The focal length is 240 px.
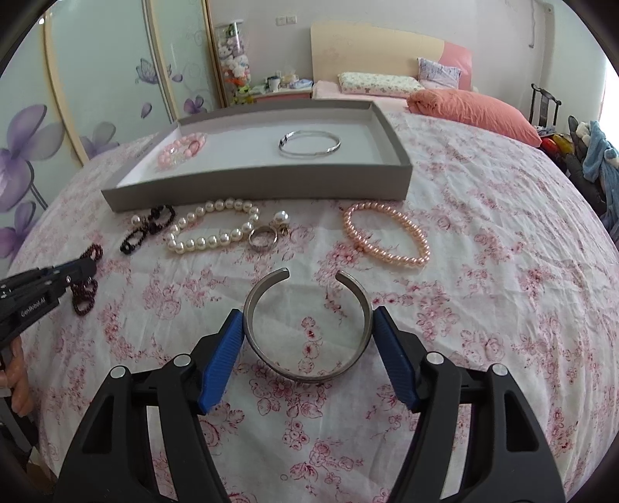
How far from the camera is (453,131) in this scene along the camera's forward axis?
30.8cm

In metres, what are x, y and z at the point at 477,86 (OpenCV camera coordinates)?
(1.681, -1.638, 1.490)

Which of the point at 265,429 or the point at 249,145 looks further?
the point at 249,145

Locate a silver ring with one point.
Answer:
[263,236]

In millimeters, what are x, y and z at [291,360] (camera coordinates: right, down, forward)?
(-9, 57, 115)

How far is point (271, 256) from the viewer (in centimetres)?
16.0

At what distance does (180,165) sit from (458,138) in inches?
15.92

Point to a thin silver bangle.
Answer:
(309, 144)

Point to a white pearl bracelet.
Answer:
[213, 231]

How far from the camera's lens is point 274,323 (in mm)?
129

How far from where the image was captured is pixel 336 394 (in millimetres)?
102

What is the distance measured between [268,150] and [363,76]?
5.914 ft

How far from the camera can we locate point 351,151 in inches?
9.73

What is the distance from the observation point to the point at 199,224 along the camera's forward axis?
7.38 inches

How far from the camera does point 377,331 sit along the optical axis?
0.11 m

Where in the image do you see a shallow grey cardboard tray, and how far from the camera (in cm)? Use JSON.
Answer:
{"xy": [263, 185], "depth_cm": 18.5}

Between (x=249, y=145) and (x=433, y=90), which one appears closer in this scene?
(x=249, y=145)

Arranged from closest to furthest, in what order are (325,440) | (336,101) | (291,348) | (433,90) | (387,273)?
1. (325,440)
2. (291,348)
3. (387,273)
4. (336,101)
5. (433,90)

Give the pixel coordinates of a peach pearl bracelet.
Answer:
(387,238)

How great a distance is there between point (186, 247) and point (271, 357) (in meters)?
0.10

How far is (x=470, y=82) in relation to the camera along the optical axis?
141.0 cm

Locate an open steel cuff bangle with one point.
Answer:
(305, 324)

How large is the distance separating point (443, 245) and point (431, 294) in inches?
1.81
